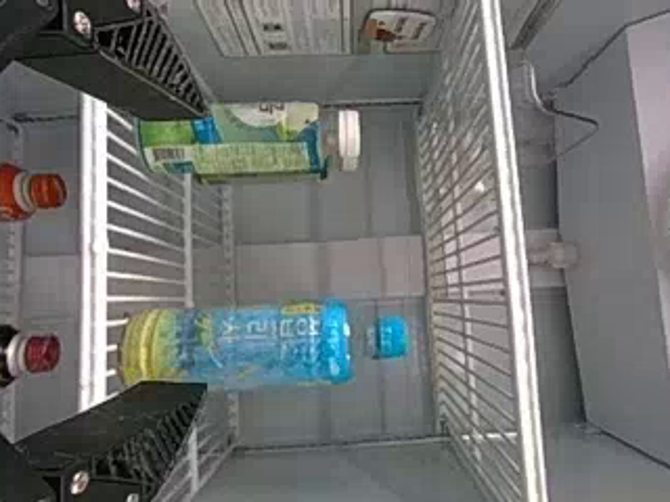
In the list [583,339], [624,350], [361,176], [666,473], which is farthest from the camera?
[361,176]

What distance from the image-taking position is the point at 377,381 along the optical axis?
651 mm

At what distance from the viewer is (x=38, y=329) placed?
658 millimetres

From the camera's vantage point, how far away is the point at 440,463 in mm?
533

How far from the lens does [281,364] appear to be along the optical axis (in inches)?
12.99

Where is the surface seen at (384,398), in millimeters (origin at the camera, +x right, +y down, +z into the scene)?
(72, 212, 650)

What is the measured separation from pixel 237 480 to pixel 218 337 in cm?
28.9

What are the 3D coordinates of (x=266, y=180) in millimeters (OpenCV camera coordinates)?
(-65, -68, 448)

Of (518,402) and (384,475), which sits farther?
(384,475)

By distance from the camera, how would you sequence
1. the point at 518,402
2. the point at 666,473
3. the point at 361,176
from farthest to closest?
the point at 361,176 > the point at 666,473 > the point at 518,402

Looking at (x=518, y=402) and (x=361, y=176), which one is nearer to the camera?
(x=518, y=402)

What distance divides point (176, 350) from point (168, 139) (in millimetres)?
166

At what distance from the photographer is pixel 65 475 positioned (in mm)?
104

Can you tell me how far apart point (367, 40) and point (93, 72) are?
39.7cm

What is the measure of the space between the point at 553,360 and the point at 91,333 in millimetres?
575

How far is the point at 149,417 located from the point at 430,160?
50.9 centimetres

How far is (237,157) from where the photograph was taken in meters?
0.384

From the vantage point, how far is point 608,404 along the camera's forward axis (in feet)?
1.756

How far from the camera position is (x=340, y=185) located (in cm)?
66.8

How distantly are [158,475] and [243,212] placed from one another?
547mm

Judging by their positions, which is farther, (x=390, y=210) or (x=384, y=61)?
(x=390, y=210)

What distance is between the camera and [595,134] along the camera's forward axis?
527 millimetres

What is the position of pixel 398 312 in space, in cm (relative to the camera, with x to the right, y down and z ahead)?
(9.3, 8.9, 64.8)
